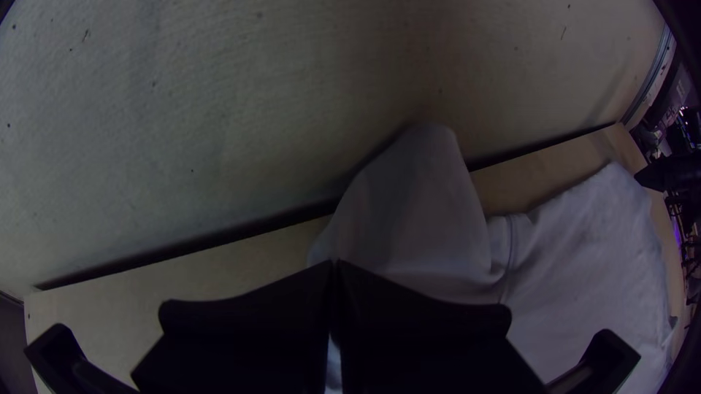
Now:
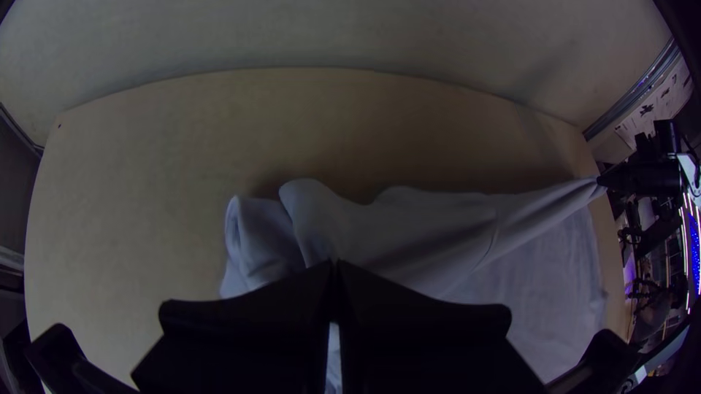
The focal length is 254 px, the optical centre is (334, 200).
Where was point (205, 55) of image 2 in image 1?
[126, 229]
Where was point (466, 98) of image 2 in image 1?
[547, 166]
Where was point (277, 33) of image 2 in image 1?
[219, 170]
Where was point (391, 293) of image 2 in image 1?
on the gripper
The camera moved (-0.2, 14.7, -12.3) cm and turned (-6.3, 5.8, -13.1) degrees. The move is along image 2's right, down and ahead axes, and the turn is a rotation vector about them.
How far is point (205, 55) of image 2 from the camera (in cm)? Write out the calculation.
In image 1: (126, 229)
Lens distortion: too large to triangulate
Depth ≈ 23.8 cm
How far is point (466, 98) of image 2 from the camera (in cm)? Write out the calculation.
In image 1: (547, 166)
Lens distortion: too large to triangulate
Depth ≈ 32.8 cm
